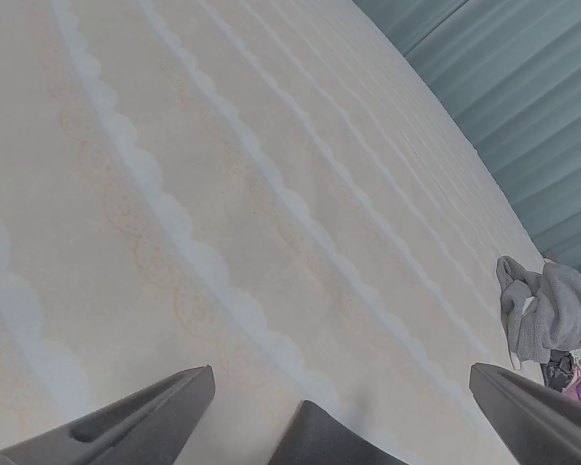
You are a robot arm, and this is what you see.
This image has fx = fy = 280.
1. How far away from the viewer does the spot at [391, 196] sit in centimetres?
27.4 centimetres.
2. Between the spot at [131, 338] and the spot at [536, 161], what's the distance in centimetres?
160.2 centimetres.
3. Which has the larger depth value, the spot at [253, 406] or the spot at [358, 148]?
The spot at [358, 148].
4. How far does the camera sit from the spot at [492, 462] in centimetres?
16.6 centimetres.
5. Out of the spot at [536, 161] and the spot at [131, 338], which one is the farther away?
The spot at [536, 161].
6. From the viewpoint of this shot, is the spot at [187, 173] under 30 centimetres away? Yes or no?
Yes.
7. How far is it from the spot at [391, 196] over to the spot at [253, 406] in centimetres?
23.2 centimetres.
